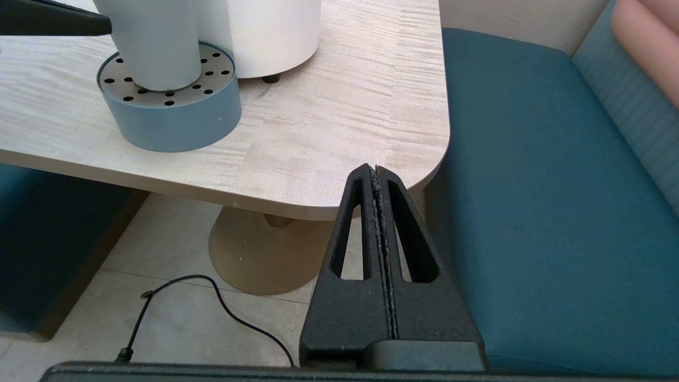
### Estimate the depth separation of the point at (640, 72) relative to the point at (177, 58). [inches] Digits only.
24.1

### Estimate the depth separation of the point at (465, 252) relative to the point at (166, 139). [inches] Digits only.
12.5

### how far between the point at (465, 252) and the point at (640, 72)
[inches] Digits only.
30.3

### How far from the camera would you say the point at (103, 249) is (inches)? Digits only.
35.4

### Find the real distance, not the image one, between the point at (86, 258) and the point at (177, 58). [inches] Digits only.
31.6

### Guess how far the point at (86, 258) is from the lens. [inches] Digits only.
33.1

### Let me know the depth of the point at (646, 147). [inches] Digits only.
33.3

